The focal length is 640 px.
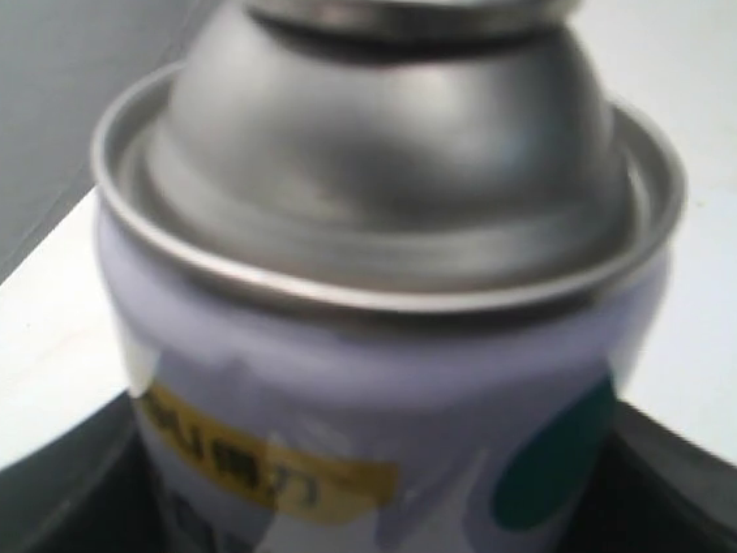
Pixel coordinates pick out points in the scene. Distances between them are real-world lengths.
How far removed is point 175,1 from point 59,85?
0.604ft

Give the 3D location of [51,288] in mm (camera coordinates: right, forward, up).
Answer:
(-218, 440, -8)

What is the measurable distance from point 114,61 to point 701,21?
2.087 ft

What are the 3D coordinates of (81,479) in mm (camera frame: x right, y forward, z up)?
(-33, 74, -23)

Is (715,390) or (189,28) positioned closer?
(715,390)

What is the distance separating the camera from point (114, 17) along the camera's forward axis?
73.2cm

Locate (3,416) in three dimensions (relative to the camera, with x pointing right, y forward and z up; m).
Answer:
(-0.222, 0.393, -0.085)

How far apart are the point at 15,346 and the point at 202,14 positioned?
56.3cm

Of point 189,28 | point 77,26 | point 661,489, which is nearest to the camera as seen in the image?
point 661,489

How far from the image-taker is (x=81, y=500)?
0.235 ft

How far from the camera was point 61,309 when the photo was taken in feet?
1.395

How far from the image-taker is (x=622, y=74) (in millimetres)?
356

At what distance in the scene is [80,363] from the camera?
0.393 m

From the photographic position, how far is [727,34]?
1.133ft

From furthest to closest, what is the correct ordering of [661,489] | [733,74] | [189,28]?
1. [189,28]
2. [733,74]
3. [661,489]

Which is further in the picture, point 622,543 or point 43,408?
point 43,408

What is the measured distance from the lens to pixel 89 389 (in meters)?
0.379

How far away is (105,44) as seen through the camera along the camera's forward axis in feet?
2.412

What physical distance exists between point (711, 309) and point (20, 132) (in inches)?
27.27

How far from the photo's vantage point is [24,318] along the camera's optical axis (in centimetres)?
43.4

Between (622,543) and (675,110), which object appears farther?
(675,110)

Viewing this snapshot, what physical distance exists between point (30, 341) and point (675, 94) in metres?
0.412

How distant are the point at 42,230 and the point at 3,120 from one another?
13.7 cm
